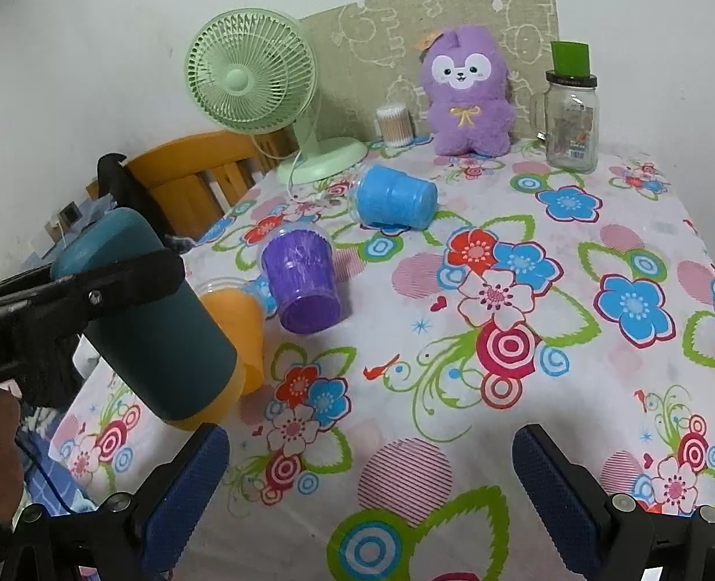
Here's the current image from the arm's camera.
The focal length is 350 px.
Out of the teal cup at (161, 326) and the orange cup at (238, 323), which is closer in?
Going with the teal cup.

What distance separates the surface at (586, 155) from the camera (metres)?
Estimated at 0.382 metres.

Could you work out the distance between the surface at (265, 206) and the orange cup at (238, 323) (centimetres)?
About 33.1 centimetres, straight-line.

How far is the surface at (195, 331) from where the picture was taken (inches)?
It's about 5.8 inches away.

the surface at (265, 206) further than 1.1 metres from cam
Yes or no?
no

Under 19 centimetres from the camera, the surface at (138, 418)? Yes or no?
no

